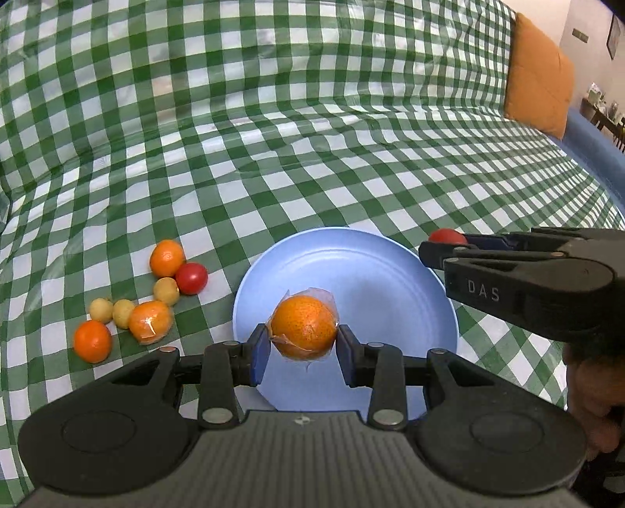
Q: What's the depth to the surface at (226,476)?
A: 41 mm
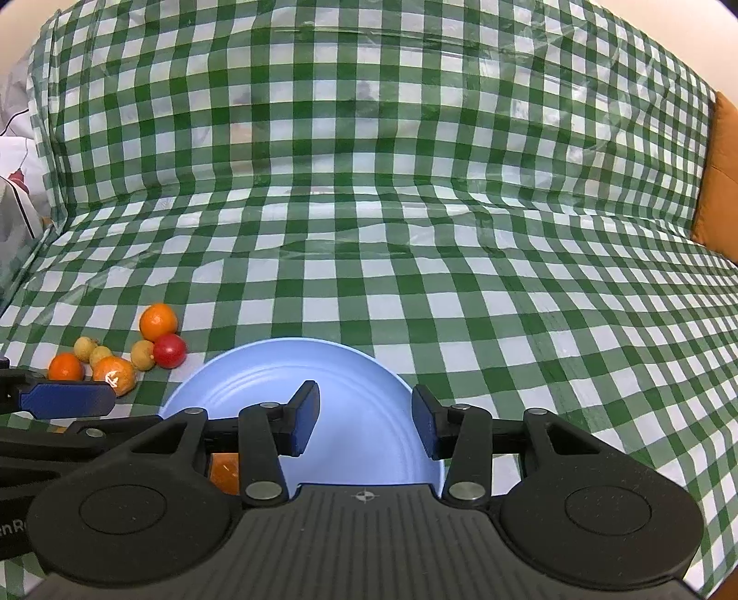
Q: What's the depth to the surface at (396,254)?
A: 389 mm
